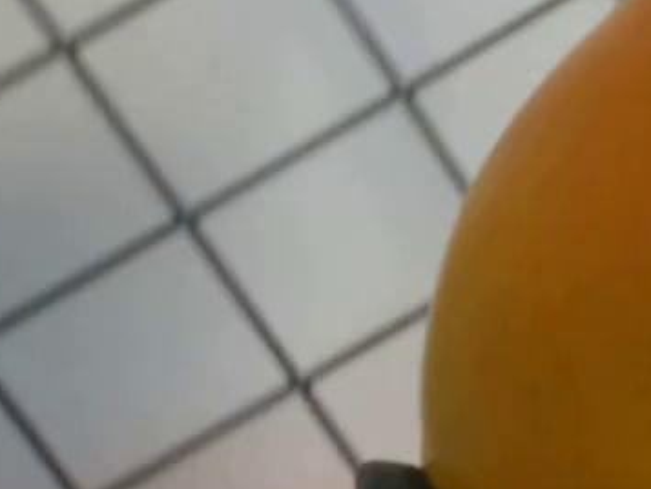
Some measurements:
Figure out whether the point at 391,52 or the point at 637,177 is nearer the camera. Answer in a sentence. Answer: For the point at 637,177 versus the point at 391,52, closer to the camera is the point at 637,177.
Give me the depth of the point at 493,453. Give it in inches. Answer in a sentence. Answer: The range from the camera to the point at 493,453 is 3.7 inches.
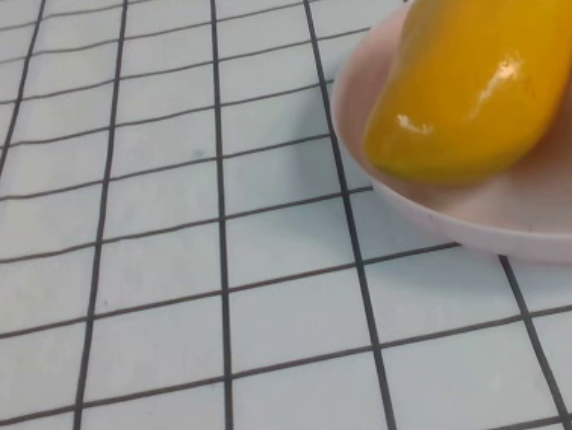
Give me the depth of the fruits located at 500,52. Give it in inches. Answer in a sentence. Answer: The range from the camera to the fruits located at 500,52 is 11.8 inches.
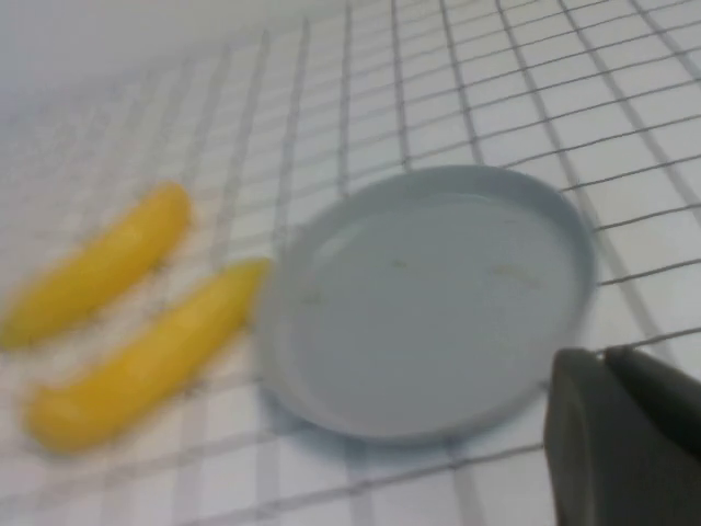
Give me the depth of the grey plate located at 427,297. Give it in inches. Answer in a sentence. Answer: The range from the camera to the grey plate located at 427,297 is 14.3 inches.
